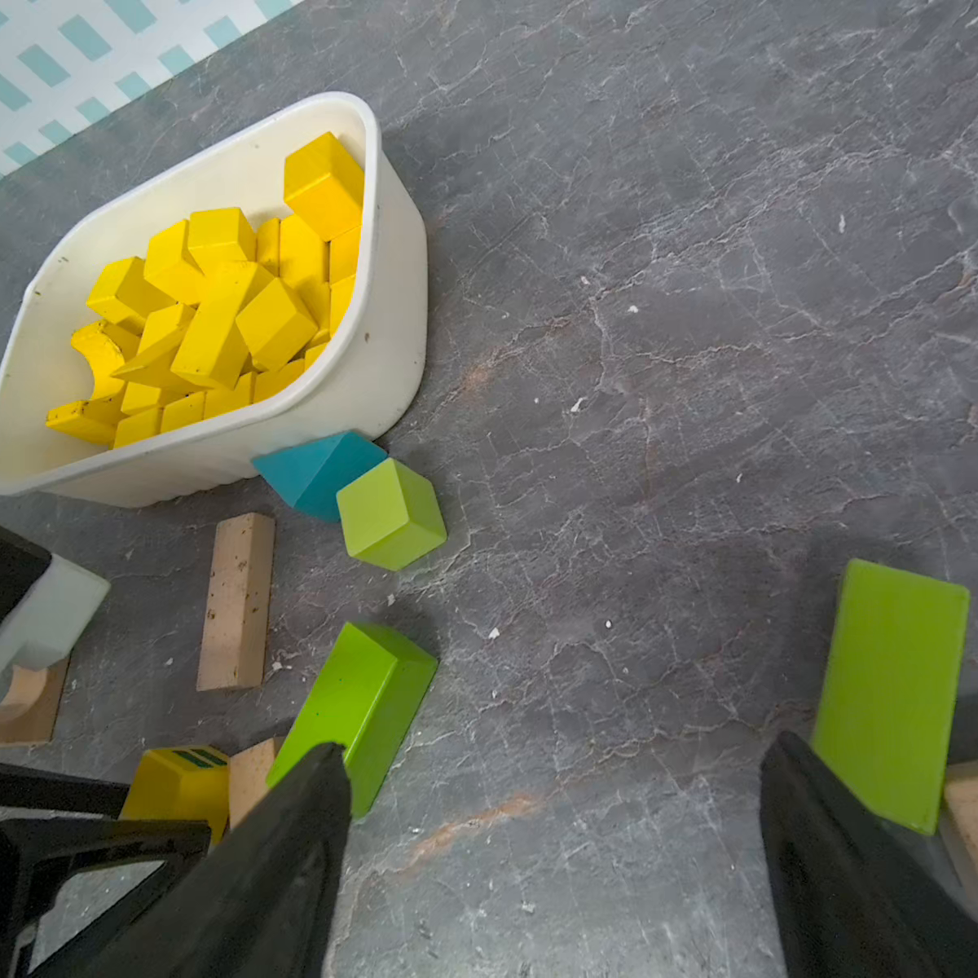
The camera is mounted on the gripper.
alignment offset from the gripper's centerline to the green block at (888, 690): right 89 mm, down 24 mm
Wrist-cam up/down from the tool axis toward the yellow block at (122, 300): up
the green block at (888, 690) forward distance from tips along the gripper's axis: 43 mm
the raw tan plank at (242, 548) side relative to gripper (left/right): left
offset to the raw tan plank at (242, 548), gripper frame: left 149 mm, down 61 mm, forward 158 mm
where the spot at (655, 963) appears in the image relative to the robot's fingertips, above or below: below
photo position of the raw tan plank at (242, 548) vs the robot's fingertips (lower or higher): higher
